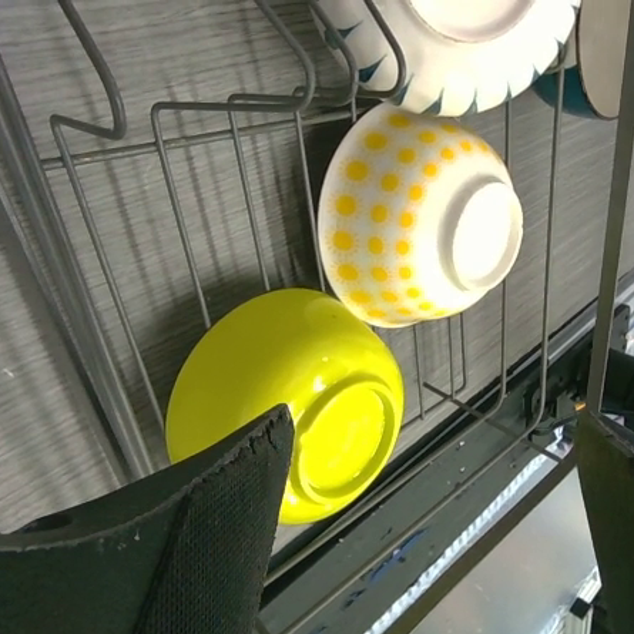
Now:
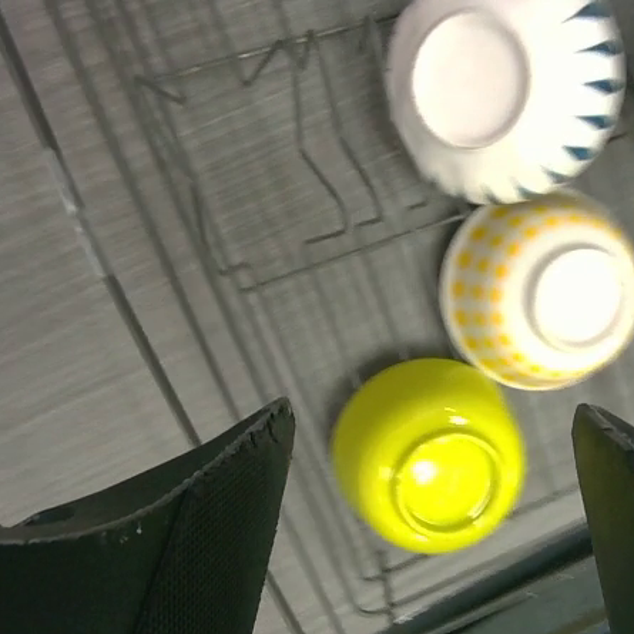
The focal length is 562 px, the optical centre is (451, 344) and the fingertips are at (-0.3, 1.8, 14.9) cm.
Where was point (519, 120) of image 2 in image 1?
[516, 25]
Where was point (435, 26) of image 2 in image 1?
out of view
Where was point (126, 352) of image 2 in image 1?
out of view
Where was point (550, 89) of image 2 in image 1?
out of view
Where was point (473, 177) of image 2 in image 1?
[434, 75]
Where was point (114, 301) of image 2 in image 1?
out of view
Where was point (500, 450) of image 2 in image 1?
[395, 397]
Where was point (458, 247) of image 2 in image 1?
[343, 153]
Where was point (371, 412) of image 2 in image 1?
[246, 359]
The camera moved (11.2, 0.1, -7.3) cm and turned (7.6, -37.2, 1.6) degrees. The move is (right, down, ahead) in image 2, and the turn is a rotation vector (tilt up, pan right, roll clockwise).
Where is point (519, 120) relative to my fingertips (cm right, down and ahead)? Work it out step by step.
In image 1: (516, 25)
Lens distortion: small
With the camera's turn undone = (516, 25) rotated by (-7.6, 37.2, -1.6) degrees = (950, 21)
Parallax in x = 950 - 519 = 431 px
Pixels from centre = 950 - 451 = 499 px
Depth = (focal length · move right - pixels from centre · move ahead) / parallax = (562 · 11.2 - 499 · (-7.3)) / 431 = (6294.4 - (-3642.7)) / 431 = 9937.1 / 431 = 23.1 cm
Right of the camera = (x - centre x) · depth / focal length = (519 - 451) · 23.1 / 562 = 2.8 cm
Down from the camera = (y - centre y) · depth / focal length = (120 - 344) · 23.1 / 562 = -9.2 cm
Offset = (right, down, depth) - fingertips = (2.8, -9.2, 23.1) - (-0.3, 1.8, 14.9) = (3.1, -11.0, 8.2) cm
Between the fingers? no
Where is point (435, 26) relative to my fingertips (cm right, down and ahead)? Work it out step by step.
In image 1: out of view, so can't triangulate
Depth by eye ≈ 23.1 cm
Right of the camera ≈ -0.7 cm
Down from the camera ≈ -13.3 cm
Offset = (right, down, depth) - fingertips = (-0.7, -13.3, 23.1) - (-0.3, 1.8, 14.9) = (-0.4, -15.1, 8.2) cm
Between the fingers? no
